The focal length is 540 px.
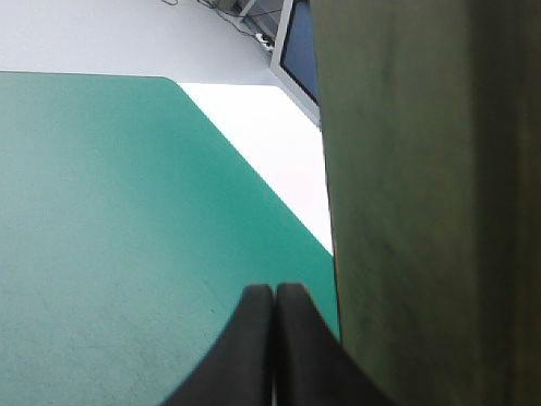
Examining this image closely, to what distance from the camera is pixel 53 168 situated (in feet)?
1.714

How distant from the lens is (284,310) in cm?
10.2

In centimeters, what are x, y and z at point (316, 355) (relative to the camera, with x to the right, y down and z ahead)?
(0.7, 2.4, 8.7)

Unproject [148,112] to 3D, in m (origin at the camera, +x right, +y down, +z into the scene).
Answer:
(-0.157, -0.117, 0.696)

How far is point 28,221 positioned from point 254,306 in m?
0.411

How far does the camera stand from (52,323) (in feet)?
1.347

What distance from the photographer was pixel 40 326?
0.403 m

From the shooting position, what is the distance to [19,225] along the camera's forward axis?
45.4 centimetres

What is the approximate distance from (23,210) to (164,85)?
13.93 inches

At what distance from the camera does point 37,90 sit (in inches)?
22.94

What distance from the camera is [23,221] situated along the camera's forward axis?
1.507 feet

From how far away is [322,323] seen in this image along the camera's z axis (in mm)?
98
